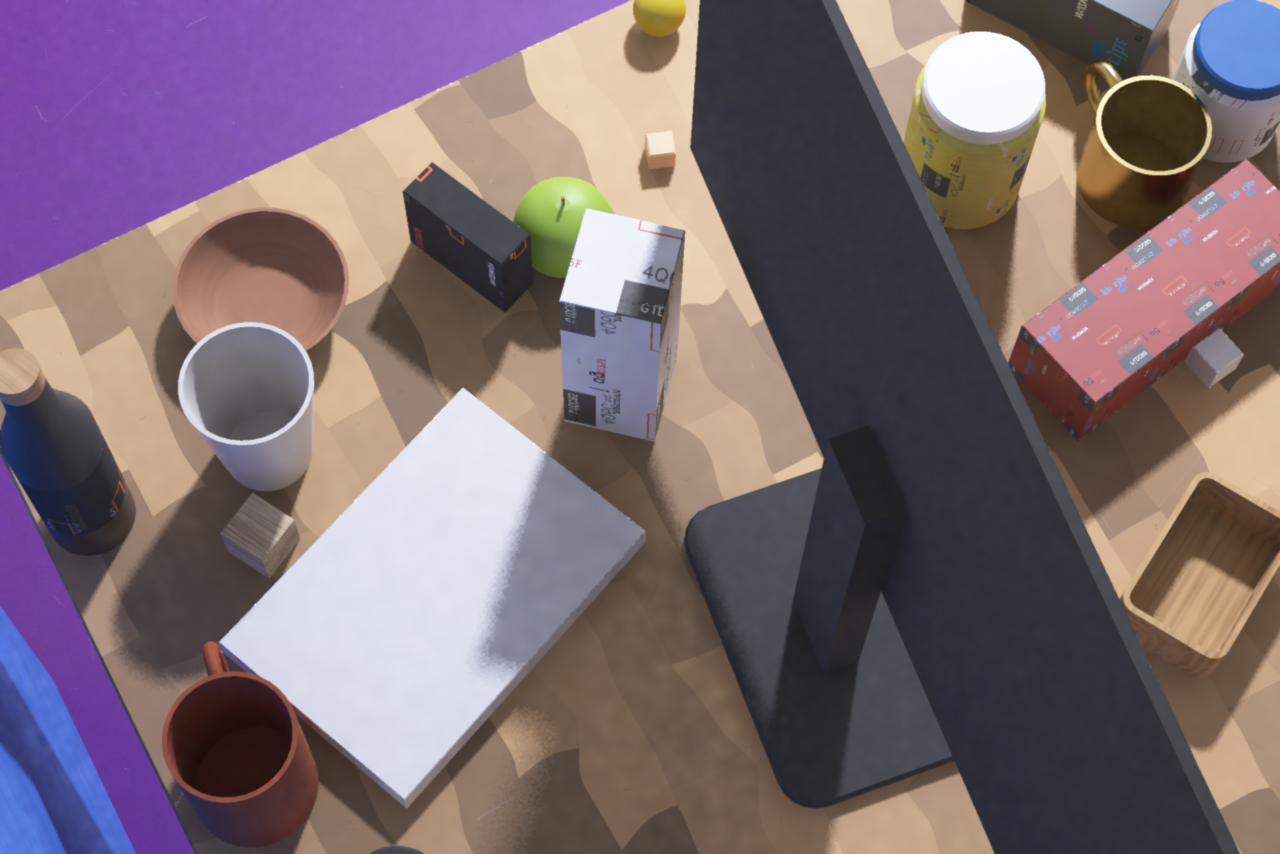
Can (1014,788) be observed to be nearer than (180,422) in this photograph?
Yes

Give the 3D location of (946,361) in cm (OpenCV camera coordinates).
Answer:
(14.9, -3.2, 114.7)

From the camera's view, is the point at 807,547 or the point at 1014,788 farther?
the point at 807,547

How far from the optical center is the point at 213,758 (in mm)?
1528

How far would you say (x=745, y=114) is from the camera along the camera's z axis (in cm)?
138.1

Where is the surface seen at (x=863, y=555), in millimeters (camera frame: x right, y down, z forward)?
(129, 74, 1353)

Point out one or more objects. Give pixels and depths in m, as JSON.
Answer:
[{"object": "cube", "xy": [260, 535], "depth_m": 1.558}, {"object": "bowl", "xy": [262, 276], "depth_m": 1.670}]

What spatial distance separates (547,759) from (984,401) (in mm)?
533

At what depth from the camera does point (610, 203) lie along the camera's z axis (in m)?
1.702

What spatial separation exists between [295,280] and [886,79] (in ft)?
1.513

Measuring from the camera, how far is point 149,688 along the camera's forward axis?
1551 mm

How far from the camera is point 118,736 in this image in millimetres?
2308

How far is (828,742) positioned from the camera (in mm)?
1532

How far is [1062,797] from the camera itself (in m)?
1.195

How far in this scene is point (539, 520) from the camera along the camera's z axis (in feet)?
5.181

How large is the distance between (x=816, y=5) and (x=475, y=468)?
0.527m

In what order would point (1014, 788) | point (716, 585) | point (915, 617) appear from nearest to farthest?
point (1014, 788), point (915, 617), point (716, 585)

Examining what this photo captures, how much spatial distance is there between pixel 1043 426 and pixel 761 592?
23.7 centimetres
